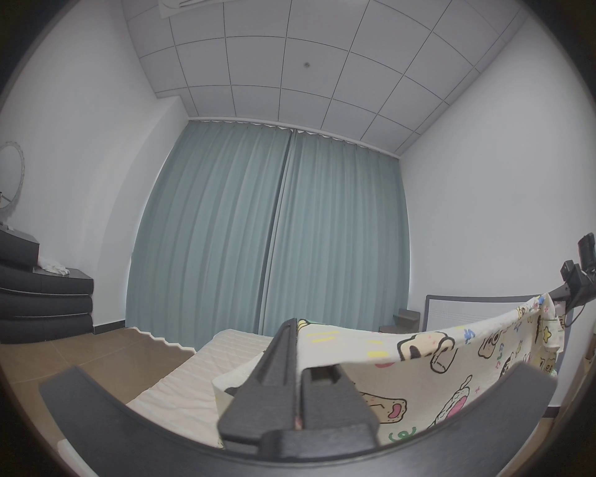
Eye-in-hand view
greater camera distance (the surface at 350,189, the surface at 226,262):
The surface at 350,189
camera depth of the surface at 374,138:
1.96 meters
lens-to-surface at 404,159 distance:
2.03 meters
the surface at 380,192 camera range:
1.97 meters
the surface at 166,309 camera range:
1.32 meters
the surface at 407,140 distance to camera:
1.81 meters
